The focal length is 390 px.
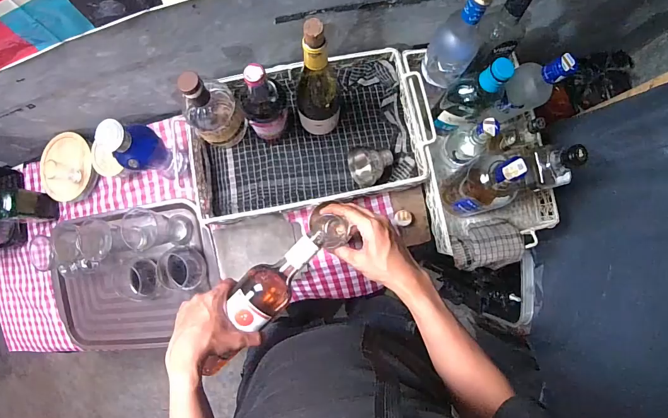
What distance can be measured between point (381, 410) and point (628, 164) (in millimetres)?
587

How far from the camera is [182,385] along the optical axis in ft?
1.405

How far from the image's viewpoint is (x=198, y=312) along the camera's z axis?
0.488m

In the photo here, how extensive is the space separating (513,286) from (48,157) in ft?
3.873

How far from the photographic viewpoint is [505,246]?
0.643 metres

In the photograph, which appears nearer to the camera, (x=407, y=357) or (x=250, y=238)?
(x=407, y=357)

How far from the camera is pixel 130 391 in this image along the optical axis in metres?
1.445

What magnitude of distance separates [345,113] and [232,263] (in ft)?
1.189

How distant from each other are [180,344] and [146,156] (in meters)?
0.338

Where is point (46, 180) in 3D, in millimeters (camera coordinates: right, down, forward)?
(-661, -46, 714)

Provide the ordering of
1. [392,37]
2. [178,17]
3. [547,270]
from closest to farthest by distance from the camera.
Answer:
[178,17] < [392,37] < [547,270]

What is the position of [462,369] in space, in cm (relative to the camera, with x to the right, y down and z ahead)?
(15.9, 20.4, 44.2)

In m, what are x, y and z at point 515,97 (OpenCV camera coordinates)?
(0.298, -0.176, 0.568)

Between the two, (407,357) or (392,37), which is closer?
(407,357)

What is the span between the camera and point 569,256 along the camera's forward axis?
2.382 feet

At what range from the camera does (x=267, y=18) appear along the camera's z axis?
1.713 ft

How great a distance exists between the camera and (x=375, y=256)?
1.656 feet

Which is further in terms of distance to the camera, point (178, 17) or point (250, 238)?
point (250, 238)

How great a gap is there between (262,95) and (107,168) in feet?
1.413

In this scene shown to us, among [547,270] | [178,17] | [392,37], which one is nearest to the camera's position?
[178,17]

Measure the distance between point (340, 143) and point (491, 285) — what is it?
1.793 ft

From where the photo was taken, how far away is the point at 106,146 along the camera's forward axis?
1.740ft

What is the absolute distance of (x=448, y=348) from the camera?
45.6 centimetres
